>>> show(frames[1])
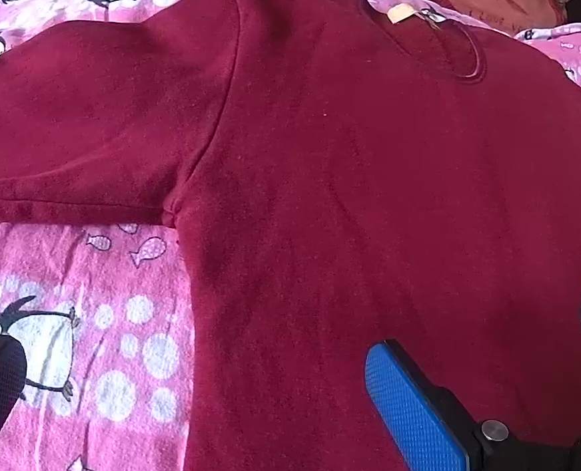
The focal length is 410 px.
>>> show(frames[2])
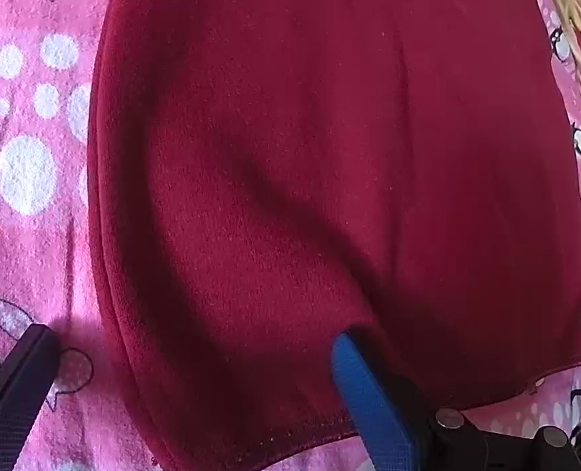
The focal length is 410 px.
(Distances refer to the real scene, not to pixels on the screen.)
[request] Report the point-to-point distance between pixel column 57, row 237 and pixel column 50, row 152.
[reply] I get 26 mm.
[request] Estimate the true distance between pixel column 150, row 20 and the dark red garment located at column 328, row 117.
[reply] Roughly 74 mm in a straight line.
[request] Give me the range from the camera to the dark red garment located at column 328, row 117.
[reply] Looks like 153 mm.
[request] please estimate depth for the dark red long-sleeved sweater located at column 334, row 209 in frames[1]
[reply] I'd estimate 215 mm.
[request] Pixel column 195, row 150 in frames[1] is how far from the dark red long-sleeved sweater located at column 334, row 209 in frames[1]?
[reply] Somewhere around 79 mm.
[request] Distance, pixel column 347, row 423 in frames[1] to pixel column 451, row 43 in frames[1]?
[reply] Approximately 285 mm.
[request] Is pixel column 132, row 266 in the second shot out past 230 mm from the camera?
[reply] no
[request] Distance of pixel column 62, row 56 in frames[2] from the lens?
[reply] Looks like 111 mm.
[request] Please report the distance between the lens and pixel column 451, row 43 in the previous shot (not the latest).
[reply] Roughly 290 mm.
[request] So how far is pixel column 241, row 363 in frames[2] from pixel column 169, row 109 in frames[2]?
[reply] roughly 81 mm
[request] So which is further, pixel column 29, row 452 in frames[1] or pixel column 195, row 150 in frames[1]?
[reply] Farther: pixel column 195, row 150 in frames[1]
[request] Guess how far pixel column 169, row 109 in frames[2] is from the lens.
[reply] Roughly 119 mm.
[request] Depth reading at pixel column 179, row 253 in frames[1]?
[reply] 210 mm from the camera.
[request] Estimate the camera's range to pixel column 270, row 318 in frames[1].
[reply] About 186 mm from the camera.
